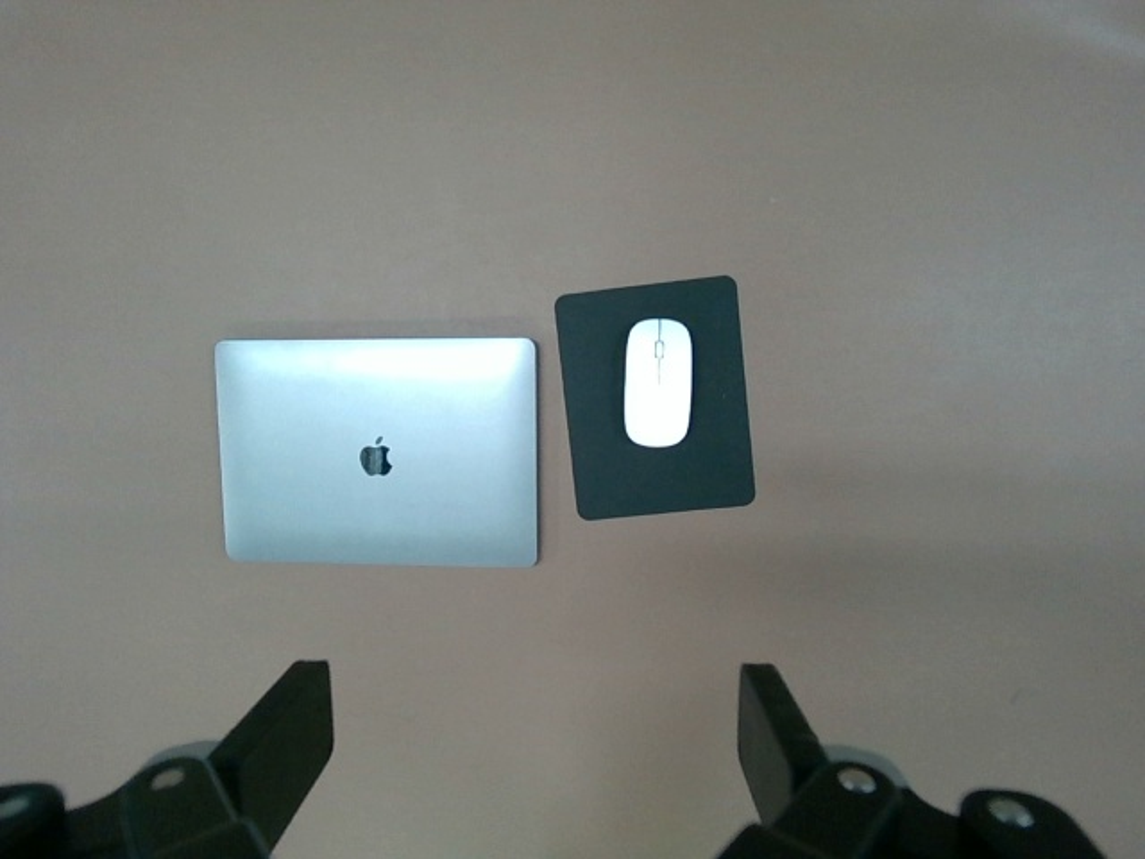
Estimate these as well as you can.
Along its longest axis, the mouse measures 11.2 cm.
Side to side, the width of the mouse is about 5.8 cm.
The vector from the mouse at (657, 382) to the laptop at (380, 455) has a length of 26.5 cm.
